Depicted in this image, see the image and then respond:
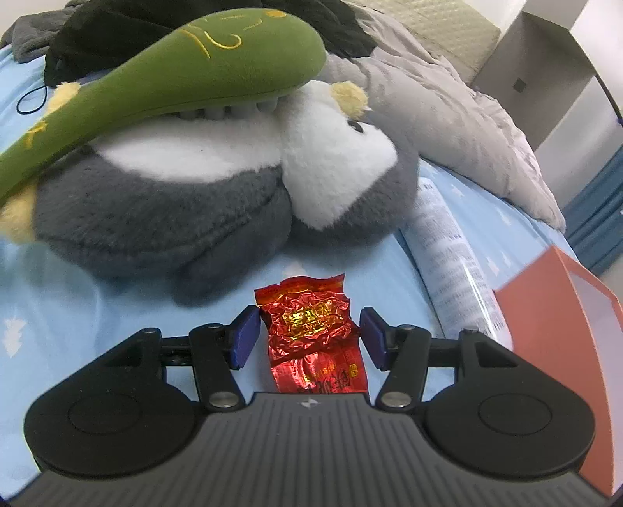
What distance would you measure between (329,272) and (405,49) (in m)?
0.833

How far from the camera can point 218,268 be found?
16.6cm

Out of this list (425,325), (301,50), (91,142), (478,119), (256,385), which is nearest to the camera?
(91,142)

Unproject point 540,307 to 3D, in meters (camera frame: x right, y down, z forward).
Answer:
(0.212, 0.058, 0.204)

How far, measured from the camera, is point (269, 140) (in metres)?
0.170

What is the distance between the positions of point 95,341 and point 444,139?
0.491 metres

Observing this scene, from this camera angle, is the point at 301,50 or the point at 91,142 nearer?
the point at 91,142

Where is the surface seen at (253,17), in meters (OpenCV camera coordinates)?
(-0.034, -0.132, 0.128)

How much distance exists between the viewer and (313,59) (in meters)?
0.145

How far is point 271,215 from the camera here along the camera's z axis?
17.8cm

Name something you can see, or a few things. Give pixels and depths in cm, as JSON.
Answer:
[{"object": "red foil packet", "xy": [312, 332], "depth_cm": 14.5}, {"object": "green plush", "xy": [164, 78], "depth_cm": 11.2}]

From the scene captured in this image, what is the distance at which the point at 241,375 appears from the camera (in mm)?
160

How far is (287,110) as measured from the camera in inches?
6.79

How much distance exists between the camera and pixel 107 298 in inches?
5.67

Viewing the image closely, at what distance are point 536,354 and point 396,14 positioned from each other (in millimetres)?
1701

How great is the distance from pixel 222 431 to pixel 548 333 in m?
0.269

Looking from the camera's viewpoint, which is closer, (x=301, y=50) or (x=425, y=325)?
(x=301, y=50)

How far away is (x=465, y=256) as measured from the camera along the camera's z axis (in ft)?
0.798
